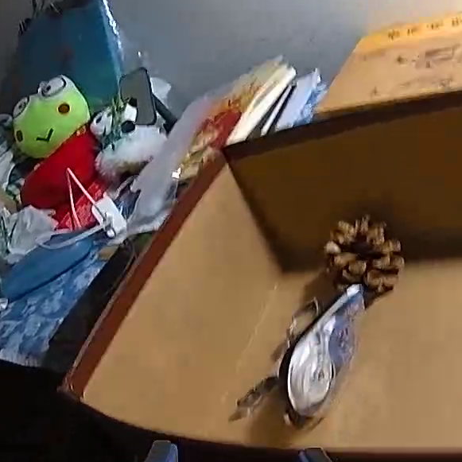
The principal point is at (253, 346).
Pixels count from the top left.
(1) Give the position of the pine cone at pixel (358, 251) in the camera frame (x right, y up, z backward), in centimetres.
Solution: 7.0, 4.0, -36.0
